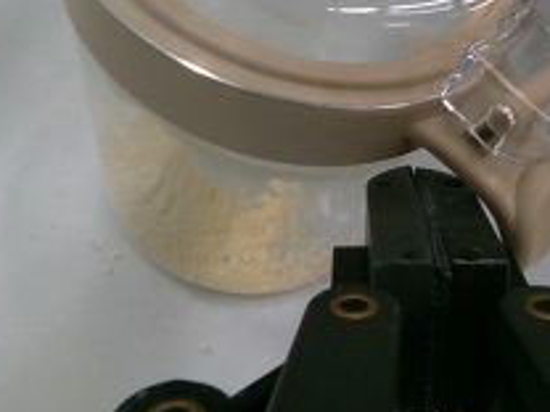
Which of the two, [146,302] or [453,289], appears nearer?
[453,289]

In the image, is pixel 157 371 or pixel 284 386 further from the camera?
pixel 157 371

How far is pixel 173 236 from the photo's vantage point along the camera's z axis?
6.23 inches

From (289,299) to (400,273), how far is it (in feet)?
0.274

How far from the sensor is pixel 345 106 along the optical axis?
0.311 ft

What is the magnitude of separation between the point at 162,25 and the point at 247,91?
1.8 cm

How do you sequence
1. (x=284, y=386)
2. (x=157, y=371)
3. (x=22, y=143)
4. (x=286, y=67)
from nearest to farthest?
(x=284, y=386) → (x=286, y=67) → (x=157, y=371) → (x=22, y=143)

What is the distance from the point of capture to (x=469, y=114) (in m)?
0.095

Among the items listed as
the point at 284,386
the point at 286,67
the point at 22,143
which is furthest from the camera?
the point at 22,143

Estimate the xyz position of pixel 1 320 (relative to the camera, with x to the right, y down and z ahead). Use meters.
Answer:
(-0.065, 0.028, 0.149)

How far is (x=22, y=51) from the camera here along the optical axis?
182 millimetres

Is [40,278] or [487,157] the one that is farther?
[40,278]

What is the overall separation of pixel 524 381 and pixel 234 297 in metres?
0.105

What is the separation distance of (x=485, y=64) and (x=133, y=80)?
6.7cm

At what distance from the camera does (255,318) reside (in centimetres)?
15.8

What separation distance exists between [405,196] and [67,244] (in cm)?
9.7

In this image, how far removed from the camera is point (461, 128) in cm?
9.7

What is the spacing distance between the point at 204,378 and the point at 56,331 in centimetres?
3.8

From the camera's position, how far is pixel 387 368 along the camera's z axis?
0.204 ft

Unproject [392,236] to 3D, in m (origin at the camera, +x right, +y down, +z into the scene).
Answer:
(0.018, 0.005, 0.088)

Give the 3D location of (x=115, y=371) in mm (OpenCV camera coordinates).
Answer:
(-39, 41, 148)

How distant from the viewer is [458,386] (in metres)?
0.083

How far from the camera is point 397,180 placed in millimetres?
115
